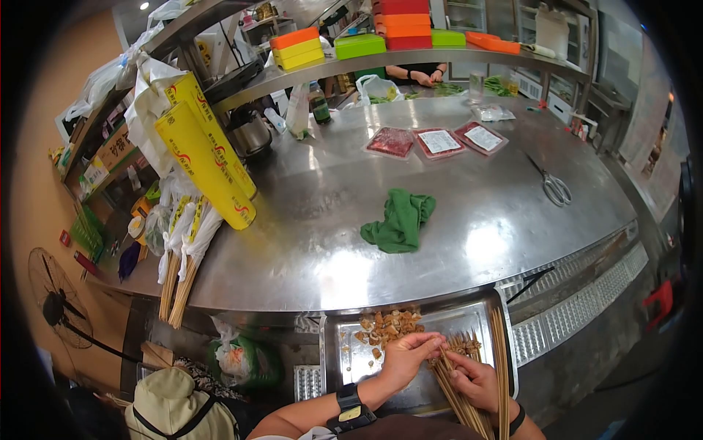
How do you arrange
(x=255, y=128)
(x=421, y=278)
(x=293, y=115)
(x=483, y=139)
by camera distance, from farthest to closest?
(x=293, y=115) > (x=255, y=128) > (x=483, y=139) > (x=421, y=278)

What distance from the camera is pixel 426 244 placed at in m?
0.439

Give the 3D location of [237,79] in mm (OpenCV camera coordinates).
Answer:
(-309, -355, 463)

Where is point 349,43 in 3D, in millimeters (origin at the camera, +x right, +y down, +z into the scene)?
(-10, -395, 419)

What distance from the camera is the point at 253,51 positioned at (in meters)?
2.477

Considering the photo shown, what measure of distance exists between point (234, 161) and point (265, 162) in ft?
0.728

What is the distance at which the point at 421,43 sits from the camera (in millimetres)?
440

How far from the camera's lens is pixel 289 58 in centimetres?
47.8

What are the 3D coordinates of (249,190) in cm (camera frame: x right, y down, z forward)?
(-31.0, -6.7, 62.0)

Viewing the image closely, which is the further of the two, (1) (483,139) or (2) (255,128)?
(2) (255,128)

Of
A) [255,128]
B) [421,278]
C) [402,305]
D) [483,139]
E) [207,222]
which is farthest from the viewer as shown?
[255,128]

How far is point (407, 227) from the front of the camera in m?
0.419

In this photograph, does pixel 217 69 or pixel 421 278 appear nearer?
pixel 421 278

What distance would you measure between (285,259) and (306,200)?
0.570 feet

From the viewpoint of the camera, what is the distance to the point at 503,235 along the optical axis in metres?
0.402

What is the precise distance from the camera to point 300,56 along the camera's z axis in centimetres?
48.6

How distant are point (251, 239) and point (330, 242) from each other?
22.5 centimetres

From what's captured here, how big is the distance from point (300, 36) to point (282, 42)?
0.159ft

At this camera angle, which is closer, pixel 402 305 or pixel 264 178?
pixel 402 305

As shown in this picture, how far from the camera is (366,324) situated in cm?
43.6

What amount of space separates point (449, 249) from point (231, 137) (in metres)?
0.764

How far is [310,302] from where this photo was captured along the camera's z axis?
0.406 m

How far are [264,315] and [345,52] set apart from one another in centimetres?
95.3
